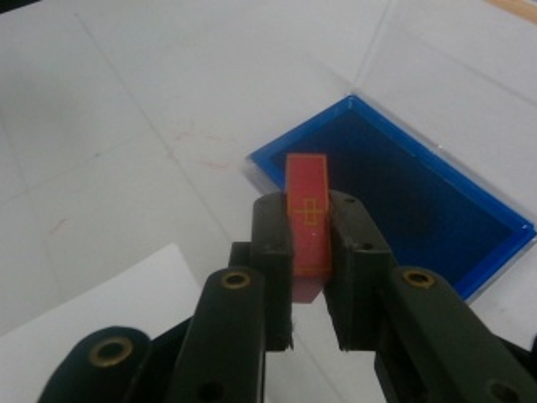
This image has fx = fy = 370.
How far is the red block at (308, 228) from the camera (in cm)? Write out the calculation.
True span ≈ 4.2 cm
Opposite edges: (306, 154), (311, 300)
Span in the image = √((311 - 306)² + (300 - 154)²) = 146 px
Depth = focal length × true span / span in the image = 370 × 4.2 / 146 = 10.6 cm
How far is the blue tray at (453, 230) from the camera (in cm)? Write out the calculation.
True span ≈ 13.0 cm
Opposite edges: (298, 127), (496, 270)
Span in the image = √((496 - 298)² + (270 - 127)²) = 244 px
Depth = focal length × true span / span in the image = 370 × 13.0 / 244 = 19.7 cm
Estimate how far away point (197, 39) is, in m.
0.32
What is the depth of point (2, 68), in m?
0.32
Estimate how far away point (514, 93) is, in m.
0.25
